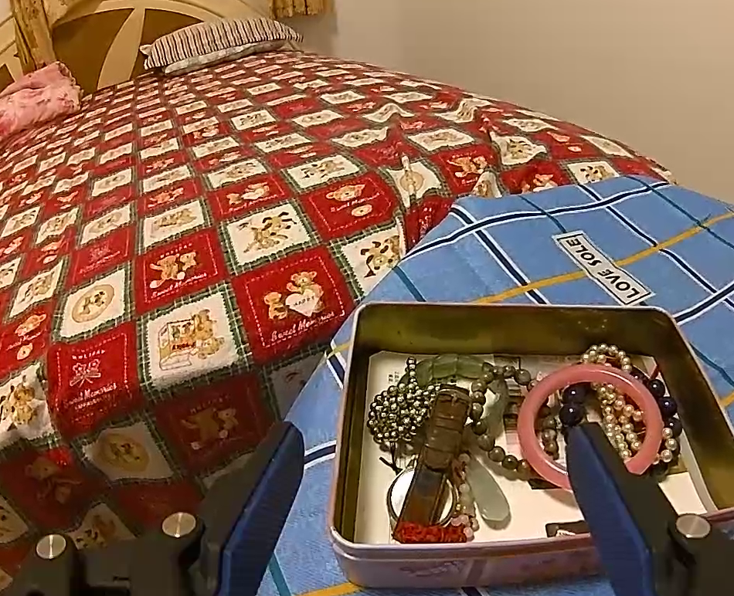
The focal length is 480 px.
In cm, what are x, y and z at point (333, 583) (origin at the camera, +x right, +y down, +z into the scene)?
(-1.9, 13.0, 19.0)

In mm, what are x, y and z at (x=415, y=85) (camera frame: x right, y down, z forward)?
(94, -461, 955)

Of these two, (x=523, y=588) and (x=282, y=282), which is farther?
(x=282, y=282)

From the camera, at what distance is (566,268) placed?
362 mm

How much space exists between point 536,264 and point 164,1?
2.06 metres

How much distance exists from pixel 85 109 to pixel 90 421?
152.8 centimetres

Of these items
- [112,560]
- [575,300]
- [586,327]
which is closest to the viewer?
[112,560]

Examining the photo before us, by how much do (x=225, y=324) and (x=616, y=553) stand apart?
1.145 feet

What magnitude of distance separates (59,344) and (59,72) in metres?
1.71

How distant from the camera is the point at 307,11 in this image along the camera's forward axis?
1918mm

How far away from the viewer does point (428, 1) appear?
1983mm

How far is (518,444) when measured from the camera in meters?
0.24

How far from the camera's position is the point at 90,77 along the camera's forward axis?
163.7 cm

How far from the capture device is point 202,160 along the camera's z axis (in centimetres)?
69.3

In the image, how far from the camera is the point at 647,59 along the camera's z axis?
1.18m

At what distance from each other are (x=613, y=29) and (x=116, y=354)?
1.63 metres

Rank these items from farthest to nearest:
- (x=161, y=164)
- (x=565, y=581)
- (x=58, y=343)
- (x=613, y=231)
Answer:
(x=161, y=164) → (x=613, y=231) → (x=58, y=343) → (x=565, y=581)

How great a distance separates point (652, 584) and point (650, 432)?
7.09 inches

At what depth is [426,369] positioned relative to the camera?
10.50 inches

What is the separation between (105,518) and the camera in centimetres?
39.4

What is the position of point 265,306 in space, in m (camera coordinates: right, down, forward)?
(-0.085, 0.007, 0.390)

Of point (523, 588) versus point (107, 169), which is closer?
point (523, 588)

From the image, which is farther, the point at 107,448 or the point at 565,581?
the point at 107,448
